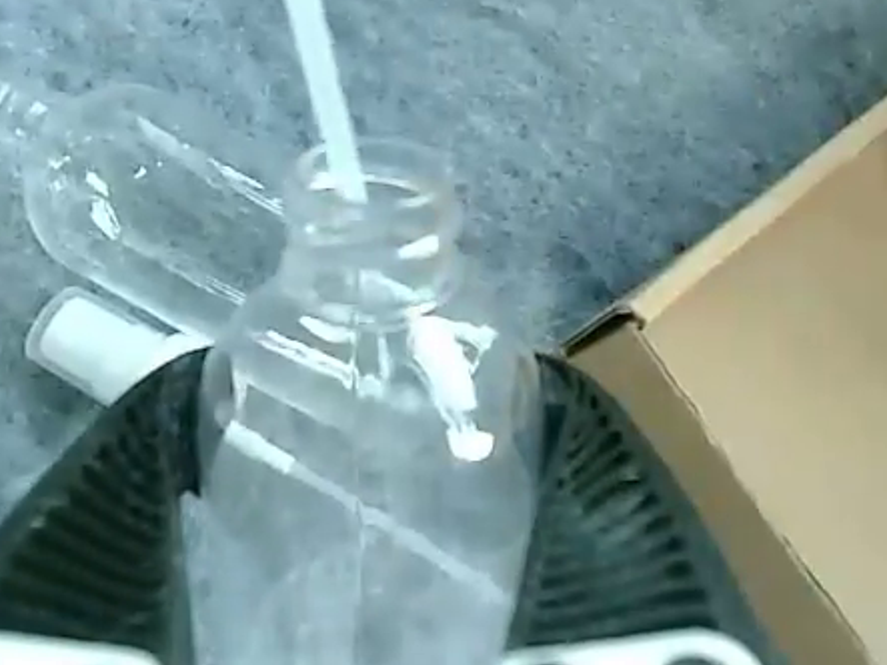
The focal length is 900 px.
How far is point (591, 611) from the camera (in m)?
0.083
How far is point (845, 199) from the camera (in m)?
0.235
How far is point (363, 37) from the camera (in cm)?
22.9
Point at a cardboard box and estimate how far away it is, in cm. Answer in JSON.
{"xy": [817, 365], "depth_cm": 21.8}
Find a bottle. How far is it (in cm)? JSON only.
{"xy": [309, 383], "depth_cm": 11.4}
